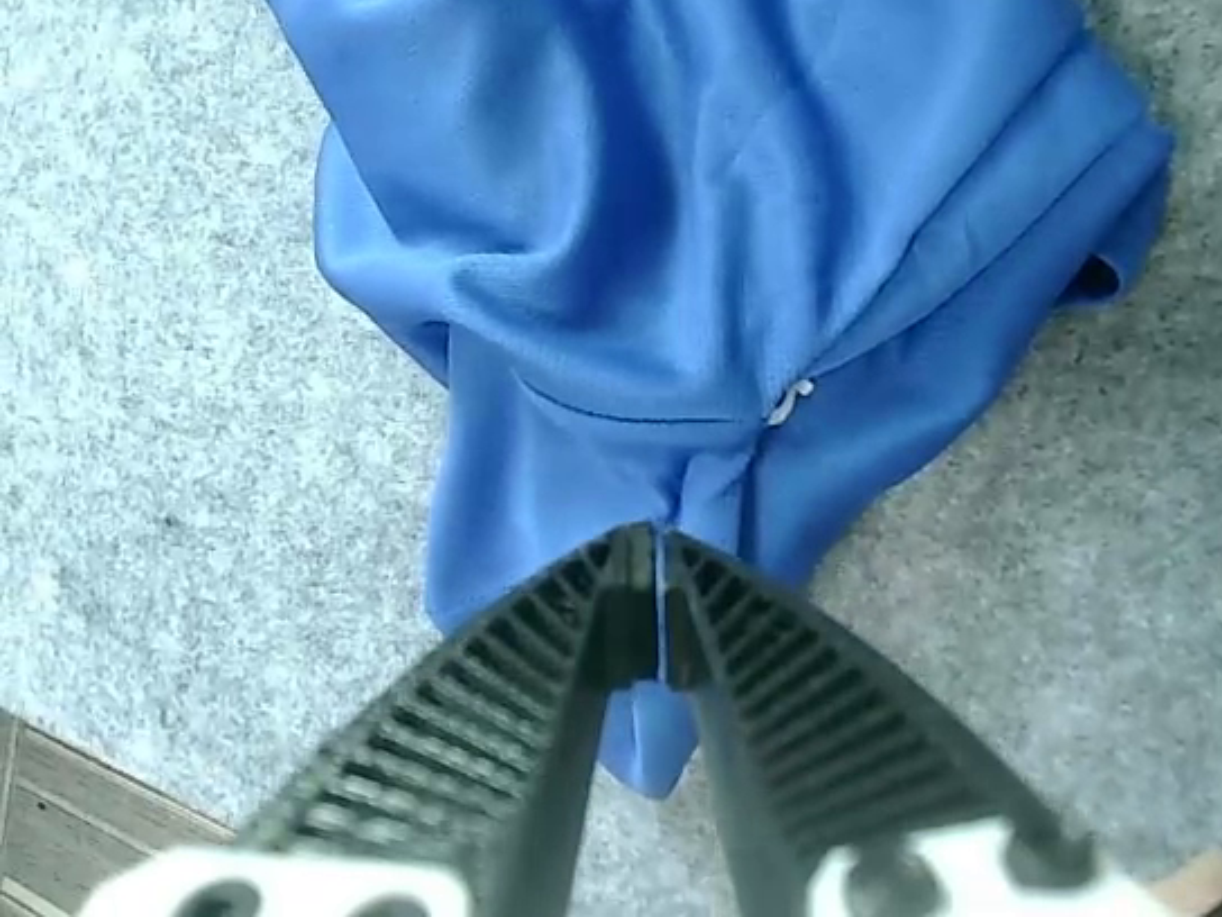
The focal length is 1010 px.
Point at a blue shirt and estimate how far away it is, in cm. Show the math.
Position in the image: (697, 176)
Edges: (317, 262), (1133, 85)
Span in pixels = √((1133 − 317)² + (262 − 85)²) = 835 px
Physical span ≈ 16.0 cm
Depth = focal length × physical span / span in pixels = 1010 × 16.0 / 835 = 19.4 cm
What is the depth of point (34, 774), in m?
1.18
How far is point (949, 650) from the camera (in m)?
0.21
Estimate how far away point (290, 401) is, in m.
0.28
